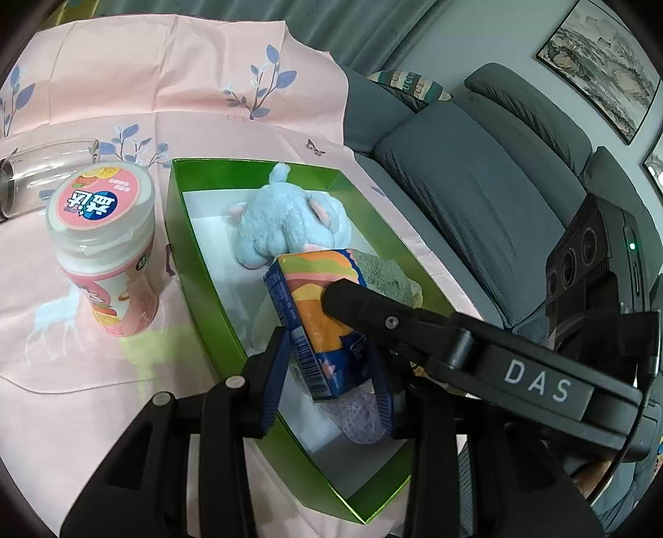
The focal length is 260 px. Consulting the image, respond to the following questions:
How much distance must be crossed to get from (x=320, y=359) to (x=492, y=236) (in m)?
0.622

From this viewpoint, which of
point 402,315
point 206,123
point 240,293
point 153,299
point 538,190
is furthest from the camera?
point 538,190

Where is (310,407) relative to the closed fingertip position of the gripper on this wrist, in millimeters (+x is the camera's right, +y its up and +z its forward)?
(-16, -67, 40)

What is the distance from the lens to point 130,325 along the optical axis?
5.03 inches

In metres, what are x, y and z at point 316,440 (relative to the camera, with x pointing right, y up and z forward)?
(-0.011, -0.124, 0.156)

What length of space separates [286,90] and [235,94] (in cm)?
11.3

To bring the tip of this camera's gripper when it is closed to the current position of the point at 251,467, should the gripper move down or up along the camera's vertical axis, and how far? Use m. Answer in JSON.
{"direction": "down", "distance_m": 0.093}

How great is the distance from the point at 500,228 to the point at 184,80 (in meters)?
0.791

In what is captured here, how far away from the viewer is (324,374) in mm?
100

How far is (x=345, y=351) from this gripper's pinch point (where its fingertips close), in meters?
0.026

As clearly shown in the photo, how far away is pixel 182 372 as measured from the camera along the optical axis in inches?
5.57

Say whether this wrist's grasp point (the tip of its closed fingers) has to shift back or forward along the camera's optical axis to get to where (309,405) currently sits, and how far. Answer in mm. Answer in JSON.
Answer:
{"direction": "forward", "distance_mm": 41}

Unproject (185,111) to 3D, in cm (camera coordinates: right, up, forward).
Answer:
(-26.8, 29.0, 33.7)

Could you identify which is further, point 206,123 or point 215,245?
point 206,123

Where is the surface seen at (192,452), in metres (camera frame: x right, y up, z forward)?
(-0.089, -0.115, 0.112)

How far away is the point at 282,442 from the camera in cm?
9.6

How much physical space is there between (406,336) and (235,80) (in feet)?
1.766

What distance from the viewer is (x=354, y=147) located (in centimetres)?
70.6

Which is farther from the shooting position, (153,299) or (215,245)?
(215,245)

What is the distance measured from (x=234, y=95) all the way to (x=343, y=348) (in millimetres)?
514

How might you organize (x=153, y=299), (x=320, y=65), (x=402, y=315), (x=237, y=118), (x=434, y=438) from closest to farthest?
(x=434, y=438) → (x=402, y=315) → (x=153, y=299) → (x=237, y=118) → (x=320, y=65)

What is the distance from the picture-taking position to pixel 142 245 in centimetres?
9.6

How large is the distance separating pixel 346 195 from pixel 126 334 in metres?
0.264

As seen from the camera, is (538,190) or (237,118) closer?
(237,118)

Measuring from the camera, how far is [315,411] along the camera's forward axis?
170mm

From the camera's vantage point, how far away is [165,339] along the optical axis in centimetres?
14.8

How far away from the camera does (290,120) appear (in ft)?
1.657
